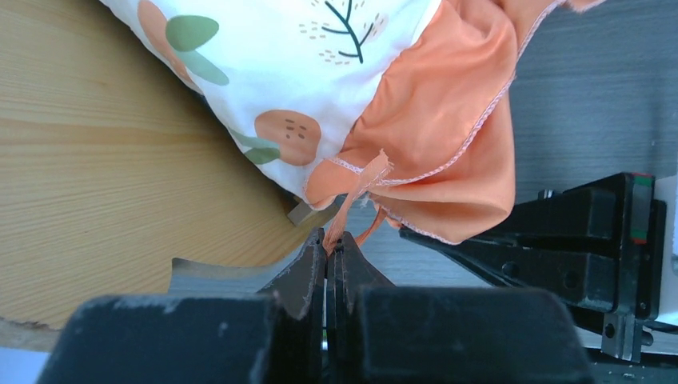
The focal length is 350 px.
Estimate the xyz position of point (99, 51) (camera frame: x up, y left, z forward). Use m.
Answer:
(0.077, 0.132, 0.188)

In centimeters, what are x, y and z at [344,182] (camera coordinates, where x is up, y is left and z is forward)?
(0.5, -0.3, 17.4)

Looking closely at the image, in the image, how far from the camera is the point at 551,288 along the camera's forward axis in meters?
0.16

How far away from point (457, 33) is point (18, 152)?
181 mm

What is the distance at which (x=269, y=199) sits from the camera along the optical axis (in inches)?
8.51

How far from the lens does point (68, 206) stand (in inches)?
4.15

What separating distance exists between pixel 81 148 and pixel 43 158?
0.054 feet

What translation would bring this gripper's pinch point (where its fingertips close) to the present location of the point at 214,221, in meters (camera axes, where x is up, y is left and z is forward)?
(0.005, 0.053, 0.007)

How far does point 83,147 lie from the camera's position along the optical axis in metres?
0.13

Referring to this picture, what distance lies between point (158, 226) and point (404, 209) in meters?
0.12

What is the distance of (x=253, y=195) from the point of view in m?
0.20

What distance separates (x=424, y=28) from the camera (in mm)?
171

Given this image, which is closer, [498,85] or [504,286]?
[498,85]

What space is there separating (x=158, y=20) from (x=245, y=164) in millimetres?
95

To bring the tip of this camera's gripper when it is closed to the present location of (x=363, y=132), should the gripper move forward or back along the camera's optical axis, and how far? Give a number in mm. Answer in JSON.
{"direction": "forward", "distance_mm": 39}

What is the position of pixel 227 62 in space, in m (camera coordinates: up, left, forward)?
(0.059, 0.051, 0.157)

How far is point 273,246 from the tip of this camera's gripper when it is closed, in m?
0.04

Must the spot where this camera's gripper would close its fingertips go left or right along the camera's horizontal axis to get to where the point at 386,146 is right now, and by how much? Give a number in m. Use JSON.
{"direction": "right", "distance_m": 0.028}

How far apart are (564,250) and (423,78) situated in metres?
0.11

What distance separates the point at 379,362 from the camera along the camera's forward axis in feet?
0.10

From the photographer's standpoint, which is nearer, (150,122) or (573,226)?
(573,226)

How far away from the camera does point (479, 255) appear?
7.60 inches

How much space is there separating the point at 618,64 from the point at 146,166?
32.3 centimetres

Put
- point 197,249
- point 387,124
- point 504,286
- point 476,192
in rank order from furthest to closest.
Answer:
point 504,286, point 387,124, point 476,192, point 197,249

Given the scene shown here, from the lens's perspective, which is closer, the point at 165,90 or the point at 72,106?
the point at 72,106

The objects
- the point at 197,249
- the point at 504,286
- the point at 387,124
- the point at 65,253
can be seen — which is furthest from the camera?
the point at 504,286

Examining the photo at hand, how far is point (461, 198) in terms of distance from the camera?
16.2cm
